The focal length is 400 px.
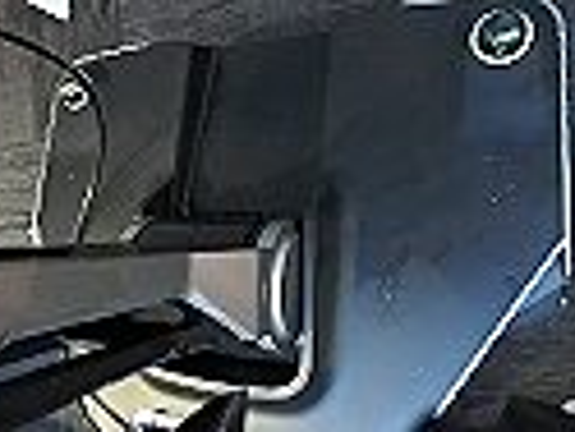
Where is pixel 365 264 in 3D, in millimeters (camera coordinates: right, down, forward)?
(79, 48, 399)

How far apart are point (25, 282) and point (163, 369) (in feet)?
1.037

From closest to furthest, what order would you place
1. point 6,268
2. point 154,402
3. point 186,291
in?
1. point 6,268
2. point 186,291
3. point 154,402

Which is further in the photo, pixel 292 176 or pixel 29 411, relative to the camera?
pixel 292 176

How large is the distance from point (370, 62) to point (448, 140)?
0.123 metres

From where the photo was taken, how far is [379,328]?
385 mm

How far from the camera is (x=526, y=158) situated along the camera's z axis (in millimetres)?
361

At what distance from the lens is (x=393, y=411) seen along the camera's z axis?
370mm

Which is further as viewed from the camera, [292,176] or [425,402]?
[292,176]

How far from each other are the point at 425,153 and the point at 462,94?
0.227 feet

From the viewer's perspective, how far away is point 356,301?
39.6 cm

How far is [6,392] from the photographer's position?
175 mm

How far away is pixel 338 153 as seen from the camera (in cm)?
42.9

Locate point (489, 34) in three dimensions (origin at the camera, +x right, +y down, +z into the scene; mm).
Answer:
(195, -175, 377)

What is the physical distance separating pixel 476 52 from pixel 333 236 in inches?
9.04

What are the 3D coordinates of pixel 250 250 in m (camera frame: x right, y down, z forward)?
(-0.029, 0.028, 0.325)

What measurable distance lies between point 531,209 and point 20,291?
381 mm

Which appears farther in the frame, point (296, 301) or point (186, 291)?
point (296, 301)

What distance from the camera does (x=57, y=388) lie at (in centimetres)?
19.1

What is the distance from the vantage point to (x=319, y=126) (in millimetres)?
479

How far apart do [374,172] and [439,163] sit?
64mm

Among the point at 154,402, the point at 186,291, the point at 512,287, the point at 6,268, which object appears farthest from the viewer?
the point at 154,402

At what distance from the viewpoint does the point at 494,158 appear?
371 mm
